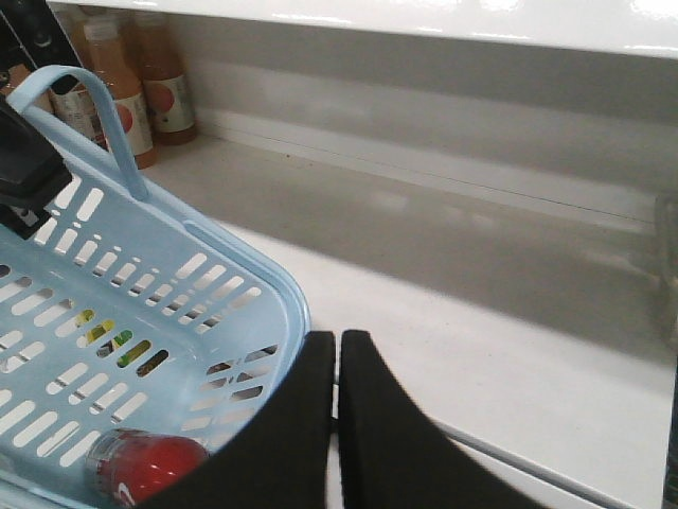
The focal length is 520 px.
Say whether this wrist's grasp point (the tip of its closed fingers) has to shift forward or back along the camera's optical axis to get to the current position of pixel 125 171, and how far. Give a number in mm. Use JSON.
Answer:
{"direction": "forward", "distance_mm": 208}

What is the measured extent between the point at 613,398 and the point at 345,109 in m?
0.46

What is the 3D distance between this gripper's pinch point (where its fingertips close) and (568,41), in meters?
0.19

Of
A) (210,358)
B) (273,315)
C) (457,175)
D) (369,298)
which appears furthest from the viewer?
(457,175)

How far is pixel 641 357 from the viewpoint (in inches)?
16.59

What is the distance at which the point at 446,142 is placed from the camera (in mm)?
639

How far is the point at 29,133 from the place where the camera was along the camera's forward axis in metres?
0.21

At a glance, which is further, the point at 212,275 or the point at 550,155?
the point at 550,155

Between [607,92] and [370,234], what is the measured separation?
0.918 feet

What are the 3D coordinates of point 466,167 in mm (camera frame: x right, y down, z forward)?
(157, -88, 641)

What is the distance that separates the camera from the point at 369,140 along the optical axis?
69.9cm

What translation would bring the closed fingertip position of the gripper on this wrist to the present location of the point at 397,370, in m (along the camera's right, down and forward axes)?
(0.048, 0.076, 0.300)

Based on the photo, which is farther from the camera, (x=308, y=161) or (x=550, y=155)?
(x=308, y=161)

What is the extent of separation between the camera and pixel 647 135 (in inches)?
20.49

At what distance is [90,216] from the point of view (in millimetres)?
364

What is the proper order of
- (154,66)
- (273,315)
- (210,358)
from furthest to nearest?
(154,66) > (210,358) > (273,315)

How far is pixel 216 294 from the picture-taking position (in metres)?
0.42

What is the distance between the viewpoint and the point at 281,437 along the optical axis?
2.91 inches

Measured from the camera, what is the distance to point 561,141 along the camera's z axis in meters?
0.57

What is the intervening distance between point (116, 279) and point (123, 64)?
0.43 meters

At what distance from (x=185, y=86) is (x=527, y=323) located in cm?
61.6

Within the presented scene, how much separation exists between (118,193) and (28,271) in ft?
0.35

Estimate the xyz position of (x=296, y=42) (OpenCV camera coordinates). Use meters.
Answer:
(-0.055, -0.254, 0.678)

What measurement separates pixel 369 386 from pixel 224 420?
0.35 metres

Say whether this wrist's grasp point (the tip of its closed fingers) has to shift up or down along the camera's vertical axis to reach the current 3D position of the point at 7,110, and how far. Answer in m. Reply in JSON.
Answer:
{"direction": "up", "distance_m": 0.082}

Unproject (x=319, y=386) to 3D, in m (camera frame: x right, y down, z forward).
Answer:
(-0.003, 0.025, 0.090)

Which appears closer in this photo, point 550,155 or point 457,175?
point 550,155
